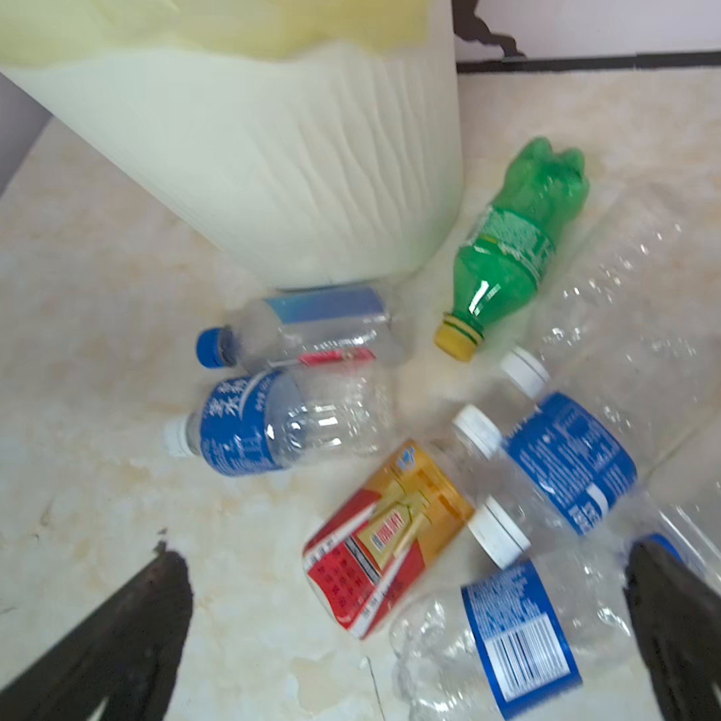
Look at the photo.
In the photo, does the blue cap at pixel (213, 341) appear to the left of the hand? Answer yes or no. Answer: yes
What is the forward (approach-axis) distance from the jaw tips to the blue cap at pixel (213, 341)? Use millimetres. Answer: 239 millimetres
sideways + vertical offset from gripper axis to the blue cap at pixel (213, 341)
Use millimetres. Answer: left 144 millimetres / down 87 millimetres
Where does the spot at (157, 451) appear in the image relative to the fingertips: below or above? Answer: above
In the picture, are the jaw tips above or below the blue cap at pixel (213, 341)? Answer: below
